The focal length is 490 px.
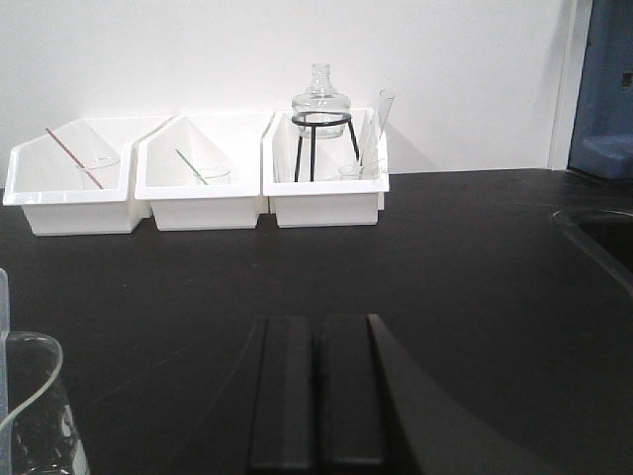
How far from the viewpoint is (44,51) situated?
2.376ft

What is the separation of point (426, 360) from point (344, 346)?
0.293 meters

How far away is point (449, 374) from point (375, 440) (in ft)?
0.989

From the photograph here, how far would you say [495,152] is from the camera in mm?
775

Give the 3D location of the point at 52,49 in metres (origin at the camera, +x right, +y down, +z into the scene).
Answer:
(-0.387, -0.256, 0.723)

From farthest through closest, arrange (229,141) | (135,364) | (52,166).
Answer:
(229,141), (52,166), (135,364)

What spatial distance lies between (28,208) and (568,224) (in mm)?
648

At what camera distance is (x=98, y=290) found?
19.15 inches

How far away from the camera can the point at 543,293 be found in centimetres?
45.0

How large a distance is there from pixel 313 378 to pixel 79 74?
0.781 meters

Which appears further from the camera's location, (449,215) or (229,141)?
(229,141)

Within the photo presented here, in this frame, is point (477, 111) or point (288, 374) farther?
point (477, 111)

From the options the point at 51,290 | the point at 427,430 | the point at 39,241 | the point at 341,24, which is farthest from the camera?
the point at 341,24

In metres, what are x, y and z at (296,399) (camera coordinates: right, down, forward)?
(-0.003, 0.029, 0.081)

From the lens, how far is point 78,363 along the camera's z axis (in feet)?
1.256

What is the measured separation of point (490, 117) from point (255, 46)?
37.1cm

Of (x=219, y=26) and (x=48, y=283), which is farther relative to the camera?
(x=219, y=26)

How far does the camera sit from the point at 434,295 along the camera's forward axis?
45.3 cm

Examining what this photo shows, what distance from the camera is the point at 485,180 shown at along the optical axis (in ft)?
2.453

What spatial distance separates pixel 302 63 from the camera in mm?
727

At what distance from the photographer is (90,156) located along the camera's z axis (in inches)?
28.70

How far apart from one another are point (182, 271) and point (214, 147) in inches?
11.86

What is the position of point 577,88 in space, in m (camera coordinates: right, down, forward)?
(0.387, -0.199, 0.724)
